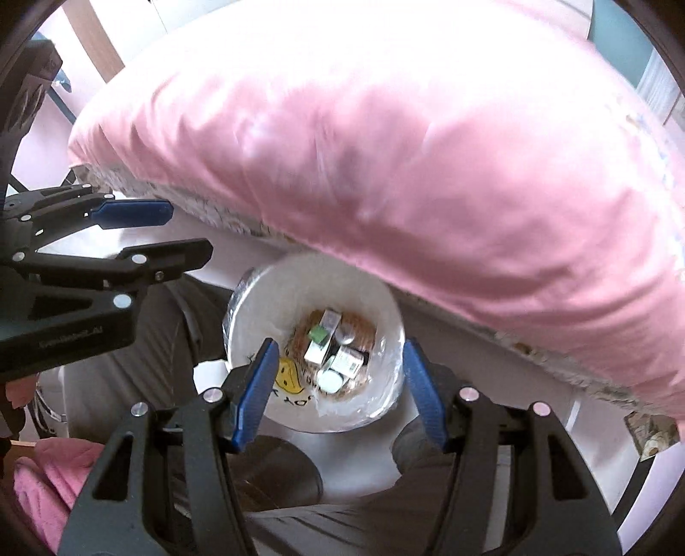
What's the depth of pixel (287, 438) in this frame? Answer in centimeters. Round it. Approximately 54 cm.
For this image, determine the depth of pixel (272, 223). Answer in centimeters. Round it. The camera is 26 cm from pixel (272, 223).
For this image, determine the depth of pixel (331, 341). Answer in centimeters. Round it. 55 cm from the camera.
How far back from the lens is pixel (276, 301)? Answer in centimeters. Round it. Roughly 43 cm.
